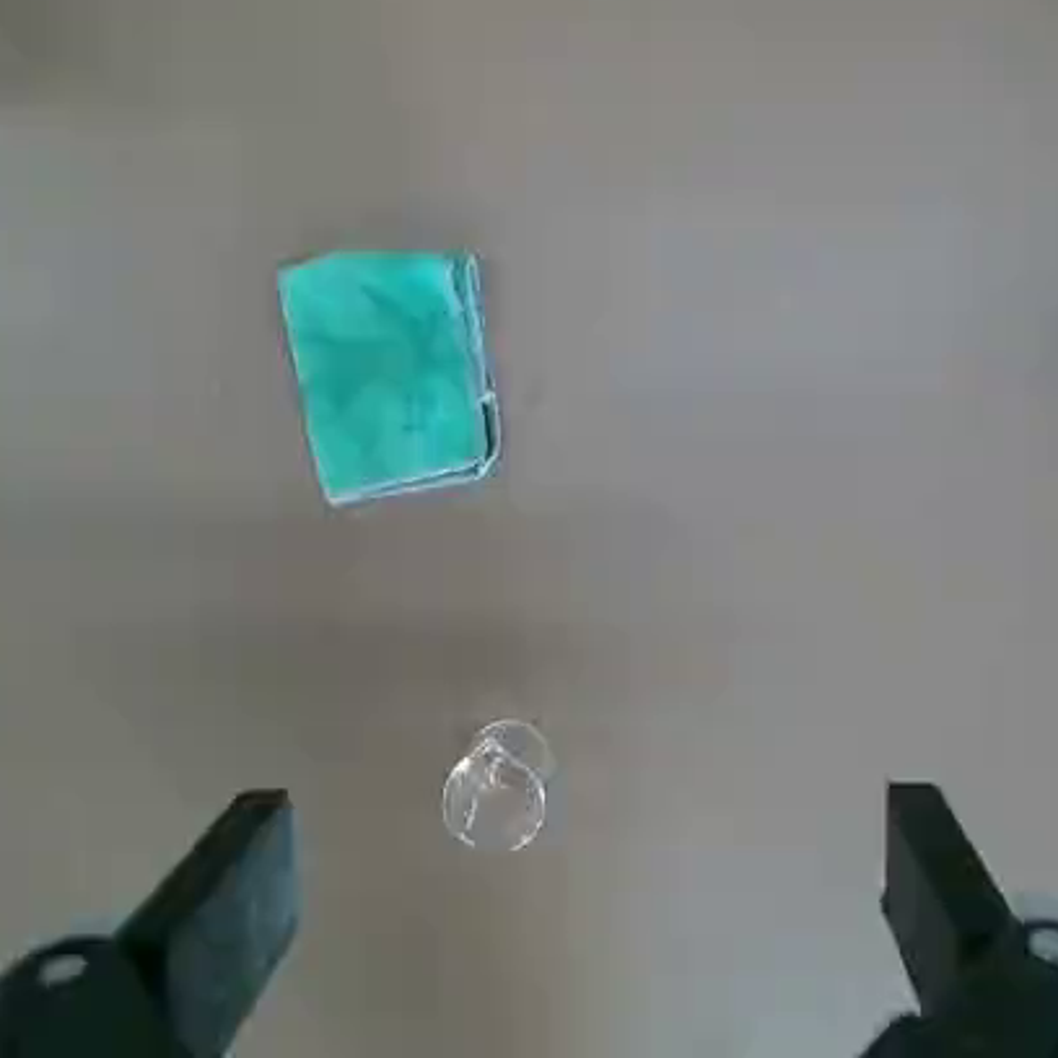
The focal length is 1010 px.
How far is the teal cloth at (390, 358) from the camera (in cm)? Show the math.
Actual size ≈ 14.6 cm
Edges: (373, 252), (412, 488)
Size in pixels = √((412 - 373)² + (488 - 252)²) = 239 px
Distance = focal length × actual size / size in pixels = 1010 × 14.6 / 239 = 61.7 cm
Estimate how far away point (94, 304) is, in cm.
62.5
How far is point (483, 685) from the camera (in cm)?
64.5
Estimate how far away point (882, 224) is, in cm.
63.6
